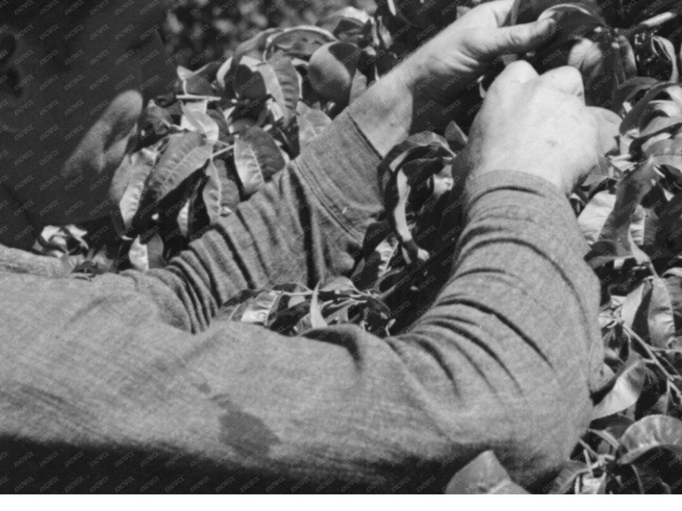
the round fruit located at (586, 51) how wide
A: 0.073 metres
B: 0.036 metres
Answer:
A
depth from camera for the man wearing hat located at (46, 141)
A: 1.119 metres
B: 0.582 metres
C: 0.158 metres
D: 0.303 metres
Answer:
A
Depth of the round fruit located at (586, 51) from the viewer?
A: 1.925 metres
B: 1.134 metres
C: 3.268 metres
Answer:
B
